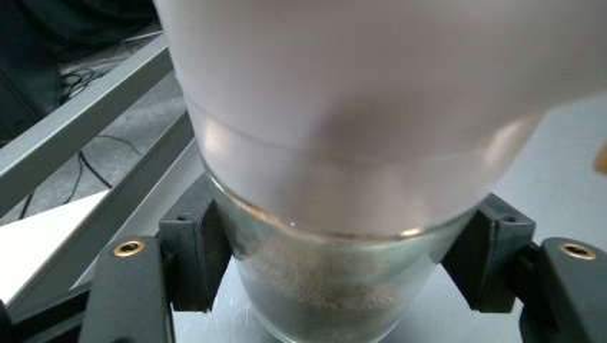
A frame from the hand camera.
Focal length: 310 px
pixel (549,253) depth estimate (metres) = 0.064
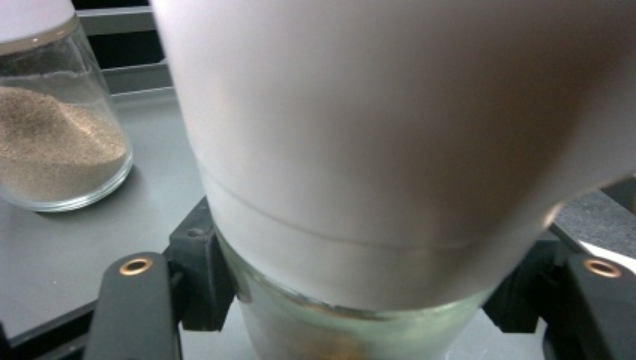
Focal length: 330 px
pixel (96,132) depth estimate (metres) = 0.177
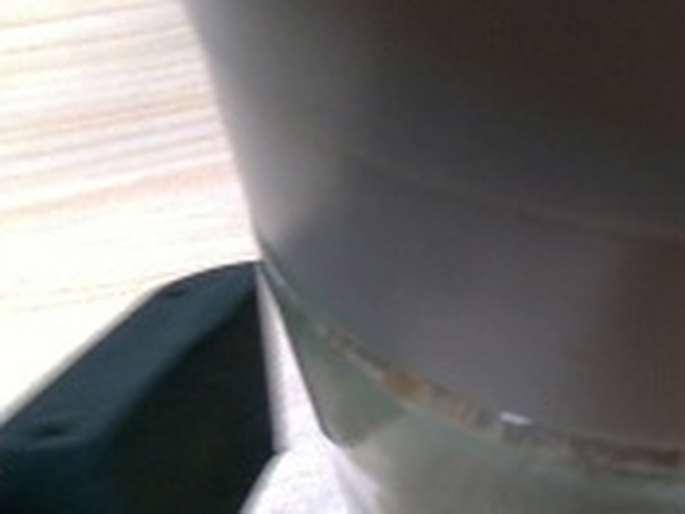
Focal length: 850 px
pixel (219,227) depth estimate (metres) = 0.192
